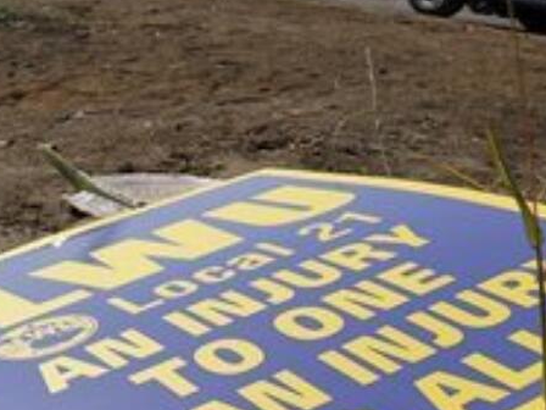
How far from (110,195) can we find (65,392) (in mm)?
1484

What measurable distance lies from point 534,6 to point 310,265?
11.1 m

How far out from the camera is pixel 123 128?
719 cm

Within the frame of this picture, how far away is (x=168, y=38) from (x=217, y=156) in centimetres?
340

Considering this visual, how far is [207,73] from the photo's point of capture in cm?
881

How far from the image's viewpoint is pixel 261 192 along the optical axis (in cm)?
382

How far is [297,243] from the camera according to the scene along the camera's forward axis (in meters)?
3.40

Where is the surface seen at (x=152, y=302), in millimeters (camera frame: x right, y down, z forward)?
(-235, 190, 3199)

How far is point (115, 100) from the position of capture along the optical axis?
27.1 feet

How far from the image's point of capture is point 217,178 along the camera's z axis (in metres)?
6.04

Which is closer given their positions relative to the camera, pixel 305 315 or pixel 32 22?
pixel 305 315

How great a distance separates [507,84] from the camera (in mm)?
8531

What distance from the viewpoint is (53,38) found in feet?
32.6

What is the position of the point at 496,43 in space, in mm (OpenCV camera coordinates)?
(1458, -1062, 10863)

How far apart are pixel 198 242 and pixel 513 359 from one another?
2.89 ft

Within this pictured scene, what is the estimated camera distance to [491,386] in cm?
281

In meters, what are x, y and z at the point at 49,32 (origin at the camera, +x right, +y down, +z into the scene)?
(-1.40, -1.08, 10.13)

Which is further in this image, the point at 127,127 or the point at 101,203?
the point at 127,127

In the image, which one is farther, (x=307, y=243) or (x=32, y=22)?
(x=32, y=22)

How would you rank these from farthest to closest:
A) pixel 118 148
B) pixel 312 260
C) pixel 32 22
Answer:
pixel 32 22 > pixel 118 148 > pixel 312 260

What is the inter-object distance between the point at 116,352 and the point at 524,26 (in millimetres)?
11933

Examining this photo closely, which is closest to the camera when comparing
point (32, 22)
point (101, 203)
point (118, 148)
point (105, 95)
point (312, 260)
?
point (312, 260)

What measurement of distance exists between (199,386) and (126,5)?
349 inches
